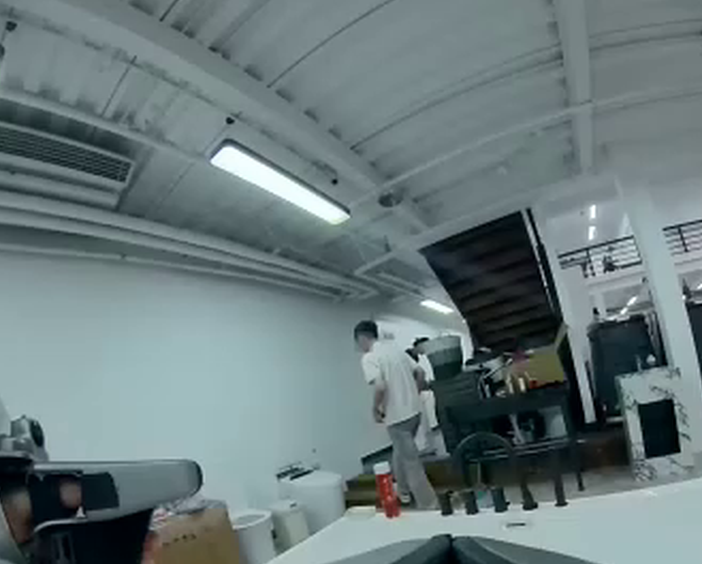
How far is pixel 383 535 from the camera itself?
132.7 cm

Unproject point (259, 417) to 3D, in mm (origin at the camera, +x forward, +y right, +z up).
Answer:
(4681, -1446, -1936)

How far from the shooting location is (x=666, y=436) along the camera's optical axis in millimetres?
2067

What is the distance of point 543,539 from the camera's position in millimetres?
840

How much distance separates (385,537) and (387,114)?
377.2 cm

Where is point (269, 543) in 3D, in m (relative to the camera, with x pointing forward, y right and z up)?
(2.908, -1.073, -2.724)

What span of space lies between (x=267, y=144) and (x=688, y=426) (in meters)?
5.470

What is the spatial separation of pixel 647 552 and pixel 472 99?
4.030 m

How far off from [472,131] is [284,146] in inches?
84.97

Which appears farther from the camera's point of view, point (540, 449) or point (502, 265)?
point (502, 265)

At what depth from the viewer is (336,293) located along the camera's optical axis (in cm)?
666.4

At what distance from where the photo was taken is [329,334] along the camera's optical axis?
6347 millimetres

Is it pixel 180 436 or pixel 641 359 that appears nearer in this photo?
pixel 641 359

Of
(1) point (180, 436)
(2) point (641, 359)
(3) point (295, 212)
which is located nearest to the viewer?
(2) point (641, 359)

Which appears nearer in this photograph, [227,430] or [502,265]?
[227,430]

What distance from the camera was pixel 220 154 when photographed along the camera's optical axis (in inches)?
115.39

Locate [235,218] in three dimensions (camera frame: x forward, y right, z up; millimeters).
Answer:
(4804, -1624, 903)

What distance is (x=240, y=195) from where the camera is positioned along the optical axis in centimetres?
435.2

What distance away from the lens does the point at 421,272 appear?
7037 millimetres

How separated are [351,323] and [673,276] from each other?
578.6cm

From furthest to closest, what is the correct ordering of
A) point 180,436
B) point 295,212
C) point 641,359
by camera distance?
point 295,212, point 180,436, point 641,359

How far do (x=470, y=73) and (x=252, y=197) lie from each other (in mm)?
2942

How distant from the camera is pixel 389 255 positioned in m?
5.561
